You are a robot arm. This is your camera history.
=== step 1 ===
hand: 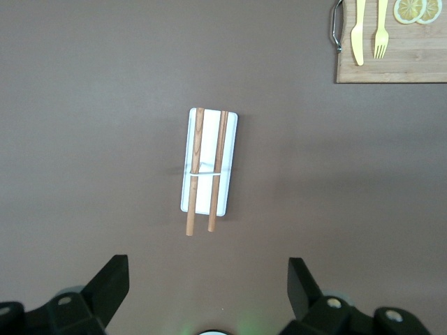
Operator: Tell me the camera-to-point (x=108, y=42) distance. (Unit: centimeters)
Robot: About 57.6 centimeters from the camera.
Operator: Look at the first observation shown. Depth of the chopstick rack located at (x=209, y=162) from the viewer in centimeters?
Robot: About 55.7 centimeters.
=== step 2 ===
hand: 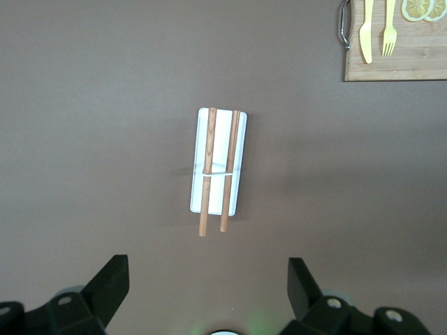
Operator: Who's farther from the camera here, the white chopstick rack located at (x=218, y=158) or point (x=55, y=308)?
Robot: I think the white chopstick rack located at (x=218, y=158).
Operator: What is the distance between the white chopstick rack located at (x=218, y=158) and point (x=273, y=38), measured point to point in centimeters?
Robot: Around 27.9 centimeters.
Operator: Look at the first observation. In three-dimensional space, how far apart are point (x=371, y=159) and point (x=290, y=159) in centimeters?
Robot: Best guess: 18.6 centimeters.
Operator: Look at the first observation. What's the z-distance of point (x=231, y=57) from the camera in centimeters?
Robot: I'd say 57.7 centimeters.
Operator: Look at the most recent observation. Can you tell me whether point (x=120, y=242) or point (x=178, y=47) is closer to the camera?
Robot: The closer one is point (x=178, y=47).
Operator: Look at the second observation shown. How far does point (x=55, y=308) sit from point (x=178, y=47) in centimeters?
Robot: About 56.4 centimeters apart.
